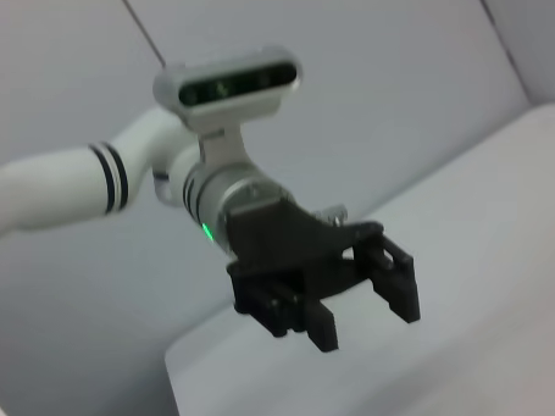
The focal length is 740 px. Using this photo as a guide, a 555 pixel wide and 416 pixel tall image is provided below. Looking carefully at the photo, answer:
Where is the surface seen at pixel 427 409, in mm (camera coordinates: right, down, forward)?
(112, 151, 562)

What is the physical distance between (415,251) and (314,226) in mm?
350

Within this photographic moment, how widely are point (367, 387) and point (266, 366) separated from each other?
5.96 inches

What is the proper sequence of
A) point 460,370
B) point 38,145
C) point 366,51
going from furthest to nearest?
1. point 366,51
2. point 38,145
3. point 460,370

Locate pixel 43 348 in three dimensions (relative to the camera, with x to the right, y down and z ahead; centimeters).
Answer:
(-28.8, 17.3, 90.5)

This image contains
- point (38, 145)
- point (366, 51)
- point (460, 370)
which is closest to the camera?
point (460, 370)

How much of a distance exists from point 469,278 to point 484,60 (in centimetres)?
41.8

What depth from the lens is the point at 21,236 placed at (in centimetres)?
87.1

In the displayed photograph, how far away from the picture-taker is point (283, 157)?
0.950 meters

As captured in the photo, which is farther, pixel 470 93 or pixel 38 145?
pixel 470 93

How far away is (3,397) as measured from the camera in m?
0.908

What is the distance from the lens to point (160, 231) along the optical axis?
921 mm

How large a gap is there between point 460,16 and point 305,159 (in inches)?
11.04

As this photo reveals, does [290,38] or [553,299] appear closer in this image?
[553,299]

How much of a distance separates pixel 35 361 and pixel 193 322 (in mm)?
199

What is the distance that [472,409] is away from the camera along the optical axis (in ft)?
1.763

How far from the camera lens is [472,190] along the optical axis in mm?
871

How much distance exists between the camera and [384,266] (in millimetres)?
486

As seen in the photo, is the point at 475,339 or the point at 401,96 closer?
the point at 475,339

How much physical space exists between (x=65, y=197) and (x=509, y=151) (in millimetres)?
579

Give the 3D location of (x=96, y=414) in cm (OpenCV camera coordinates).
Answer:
(-23.0, 26.3, 94.2)

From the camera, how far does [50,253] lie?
2.906 ft

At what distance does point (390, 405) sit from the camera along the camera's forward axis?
1.934 feet
